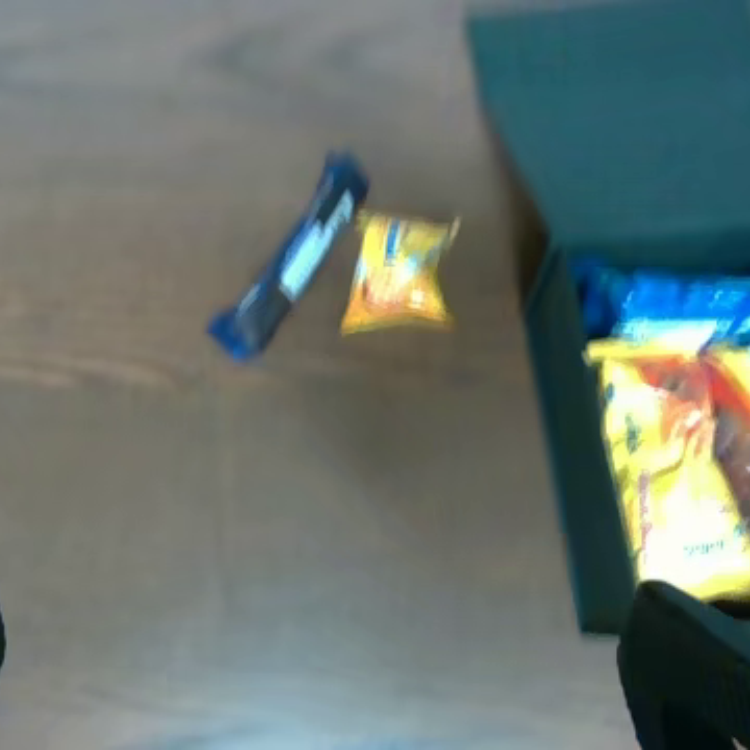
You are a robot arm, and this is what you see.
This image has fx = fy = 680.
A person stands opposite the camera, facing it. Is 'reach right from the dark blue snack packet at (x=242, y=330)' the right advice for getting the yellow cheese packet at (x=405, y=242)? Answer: no
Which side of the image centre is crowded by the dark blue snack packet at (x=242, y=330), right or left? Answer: left
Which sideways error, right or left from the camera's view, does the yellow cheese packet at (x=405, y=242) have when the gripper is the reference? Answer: right
